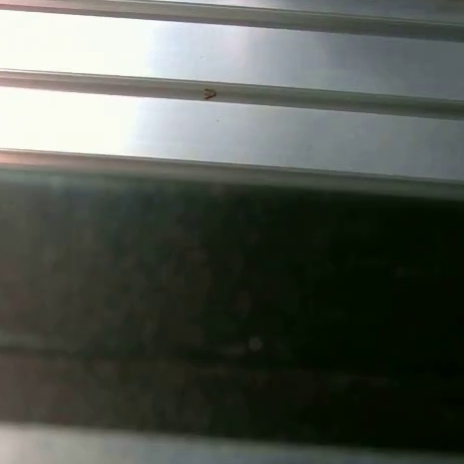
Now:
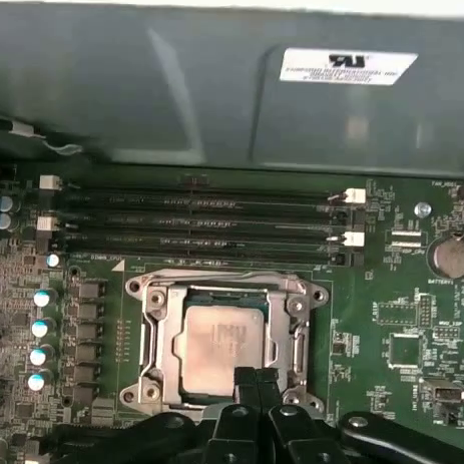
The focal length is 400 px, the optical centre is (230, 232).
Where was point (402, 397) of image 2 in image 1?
out of view
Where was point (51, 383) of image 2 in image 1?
out of view
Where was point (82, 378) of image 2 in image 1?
out of view
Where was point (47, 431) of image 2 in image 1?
out of view
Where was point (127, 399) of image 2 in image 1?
out of view
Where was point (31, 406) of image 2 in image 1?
out of view
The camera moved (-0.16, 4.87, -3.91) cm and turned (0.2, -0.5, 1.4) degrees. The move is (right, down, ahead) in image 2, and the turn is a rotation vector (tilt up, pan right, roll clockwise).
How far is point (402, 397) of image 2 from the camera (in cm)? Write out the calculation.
Same point in image 1: out of view, so can't triangulate
Depth ≈ 20.0 cm
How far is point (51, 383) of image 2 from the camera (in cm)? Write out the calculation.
Same point in image 1: out of view, so can't triangulate
Depth ≈ 20.2 cm
